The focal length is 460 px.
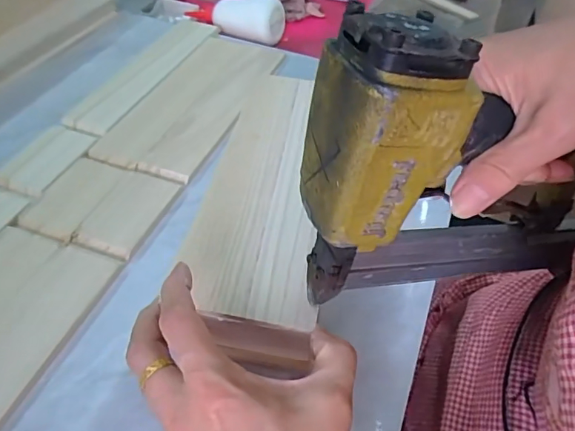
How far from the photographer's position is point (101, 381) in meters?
0.315

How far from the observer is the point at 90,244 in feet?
1.269

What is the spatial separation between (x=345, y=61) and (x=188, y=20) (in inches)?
22.89

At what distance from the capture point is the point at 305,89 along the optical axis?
45.9 cm

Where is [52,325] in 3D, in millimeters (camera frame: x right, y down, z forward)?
(-173, 81, 336)

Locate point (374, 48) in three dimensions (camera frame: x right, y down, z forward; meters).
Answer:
(0.033, -0.064, 0.174)

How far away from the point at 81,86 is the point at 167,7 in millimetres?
257

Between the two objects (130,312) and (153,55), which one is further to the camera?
(153,55)

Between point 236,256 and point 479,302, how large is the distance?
8.37 inches

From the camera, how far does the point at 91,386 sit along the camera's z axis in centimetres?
31.2

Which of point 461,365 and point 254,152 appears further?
point 254,152

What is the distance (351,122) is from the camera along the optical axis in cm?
18.7

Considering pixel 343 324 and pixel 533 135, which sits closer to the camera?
pixel 533 135

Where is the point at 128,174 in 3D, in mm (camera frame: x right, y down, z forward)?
(-155, -40, 447)

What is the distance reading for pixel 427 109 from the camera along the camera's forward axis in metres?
0.184

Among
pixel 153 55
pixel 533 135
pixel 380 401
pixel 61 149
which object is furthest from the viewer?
pixel 153 55

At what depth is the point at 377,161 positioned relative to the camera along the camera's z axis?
0.632 ft

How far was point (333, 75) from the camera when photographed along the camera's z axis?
19.5 cm

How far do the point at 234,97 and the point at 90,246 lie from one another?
0.802ft

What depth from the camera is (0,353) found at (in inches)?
12.53

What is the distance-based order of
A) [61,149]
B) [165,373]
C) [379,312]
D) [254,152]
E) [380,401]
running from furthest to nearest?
[61,149] > [254,152] > [379,312] > [380,401] > [165,373]

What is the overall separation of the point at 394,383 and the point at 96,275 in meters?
0.244

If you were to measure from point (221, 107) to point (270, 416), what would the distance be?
1.248ft
